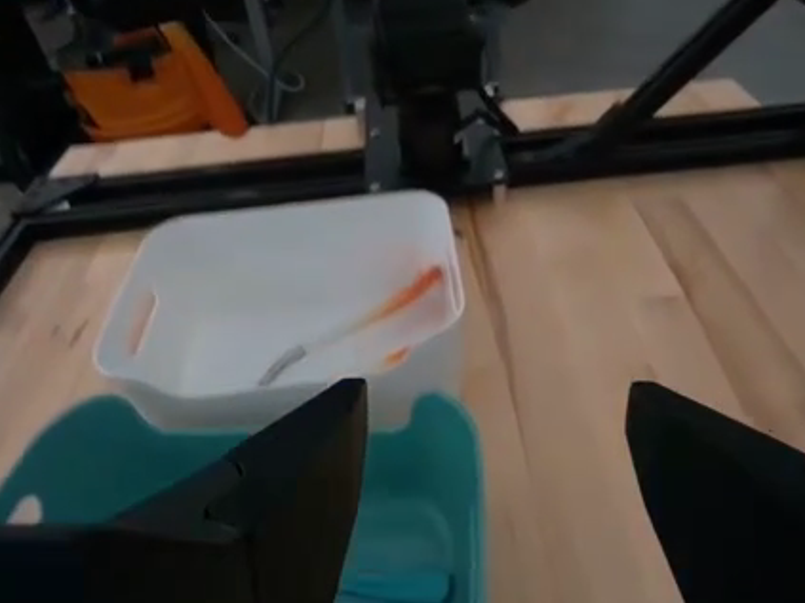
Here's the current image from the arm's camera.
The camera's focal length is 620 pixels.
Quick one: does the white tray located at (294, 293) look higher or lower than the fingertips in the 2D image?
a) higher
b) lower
a) higher

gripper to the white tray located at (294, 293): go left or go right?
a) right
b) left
b) left

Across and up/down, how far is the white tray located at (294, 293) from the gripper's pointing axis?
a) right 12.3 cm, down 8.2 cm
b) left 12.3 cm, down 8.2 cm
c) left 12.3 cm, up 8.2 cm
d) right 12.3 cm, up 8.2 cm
b) left 12.3 cm, down 8.2 cm

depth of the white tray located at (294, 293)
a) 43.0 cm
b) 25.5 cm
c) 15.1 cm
a) 43.0 cm

